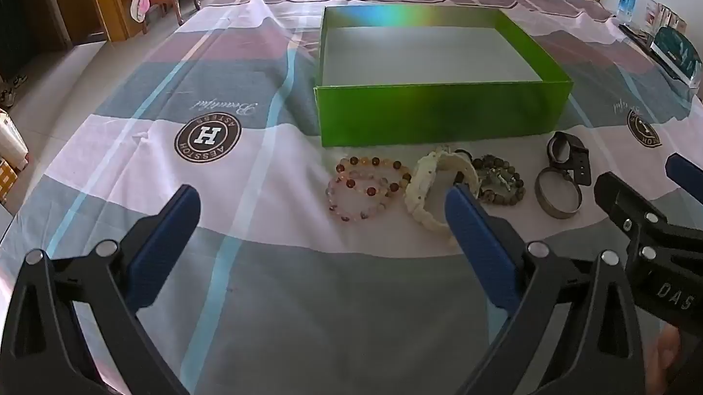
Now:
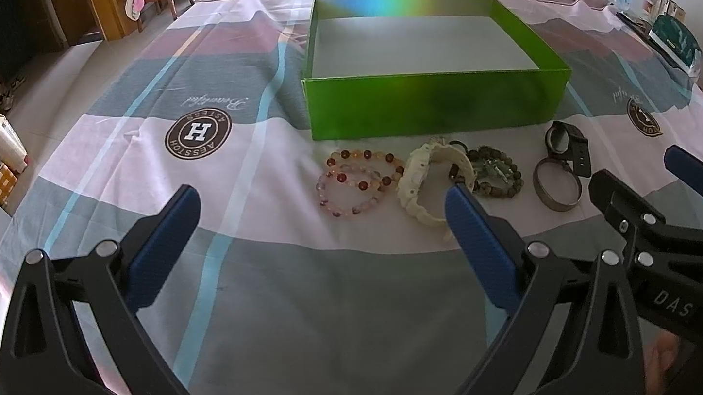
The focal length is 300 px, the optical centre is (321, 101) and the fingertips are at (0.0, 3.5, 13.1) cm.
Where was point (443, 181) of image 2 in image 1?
[448, 187]
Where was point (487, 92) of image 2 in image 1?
[491, 102]
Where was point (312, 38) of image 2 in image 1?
[322, 46]
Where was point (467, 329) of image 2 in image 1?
[469, 331]
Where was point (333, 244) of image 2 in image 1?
[341, 248]
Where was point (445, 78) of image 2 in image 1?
[451, 88]
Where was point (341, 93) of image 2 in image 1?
[350, 101]
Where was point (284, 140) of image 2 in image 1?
[294, 146]
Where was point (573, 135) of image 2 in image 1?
[574, 145]
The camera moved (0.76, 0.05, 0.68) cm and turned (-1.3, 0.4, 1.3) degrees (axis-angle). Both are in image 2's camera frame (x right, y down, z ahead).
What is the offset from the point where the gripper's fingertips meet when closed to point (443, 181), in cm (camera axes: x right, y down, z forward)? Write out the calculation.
Same point in image 1: (448, 187)
Lens distortion: too large to triangulate
Depth ≈ 23.9 cm
Right of the camera ≈ 10.6 cm
Down from the camera ≈ 7.0 cm
From the fingertips = (right, down, depth) − fingertips = (10.6, 7.0, 23.9) − (0.0, 3.5, 13.1) = (10.6, 3.5, 10.8) cm
If I closed now, would that point be between the fingertips? no
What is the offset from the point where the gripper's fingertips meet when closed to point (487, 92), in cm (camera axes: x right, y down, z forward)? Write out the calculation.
Same point in image 1: (491, 102)
Lens distortion: too large to triangulate
Depth ≈ 24.6 cm
Right of the camera ≈ 15.3 cm
Down from the camera ≈ -0.8 cm
From the fingertips = (right, down, depth) − fingertips = (15.3, -0.8, 24.6) − (0.0, 3.5, 13.1) = (15.3, -4.3, 11.5) cm
If I closed now, would that point be between the fingertips? no
